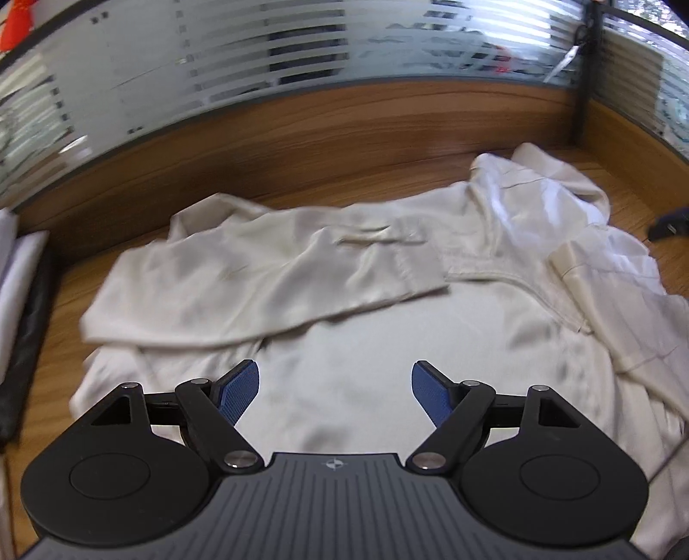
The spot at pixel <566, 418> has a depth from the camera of 2.7 in.
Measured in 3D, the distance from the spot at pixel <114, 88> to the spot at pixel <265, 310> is 12.7 in.
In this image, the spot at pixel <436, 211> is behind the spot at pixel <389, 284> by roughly 1.9 in.
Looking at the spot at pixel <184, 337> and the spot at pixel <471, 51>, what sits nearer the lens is the spot at pixel <184, 337>.
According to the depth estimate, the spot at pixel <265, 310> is 12.1 in from the camera.
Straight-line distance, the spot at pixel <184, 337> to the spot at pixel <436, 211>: 12.1 in.
